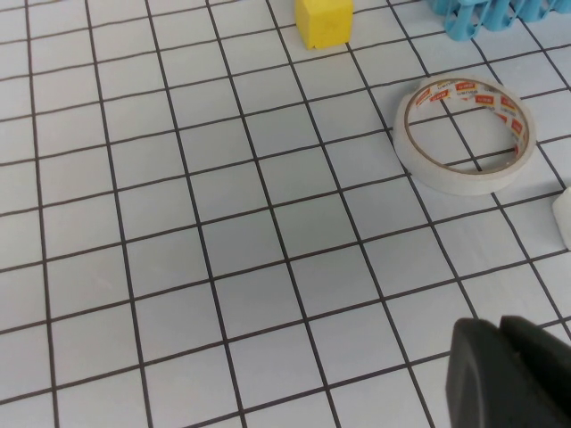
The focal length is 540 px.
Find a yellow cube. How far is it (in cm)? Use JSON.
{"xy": [323, 20], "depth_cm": 43.5}
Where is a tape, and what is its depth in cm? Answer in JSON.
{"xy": [465, 133], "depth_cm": 41.2}
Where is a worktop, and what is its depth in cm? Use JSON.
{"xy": [178, 224], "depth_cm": 37.3}
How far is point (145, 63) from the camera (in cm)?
45.2
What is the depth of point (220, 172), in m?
0.395
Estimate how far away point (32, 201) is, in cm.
38.1
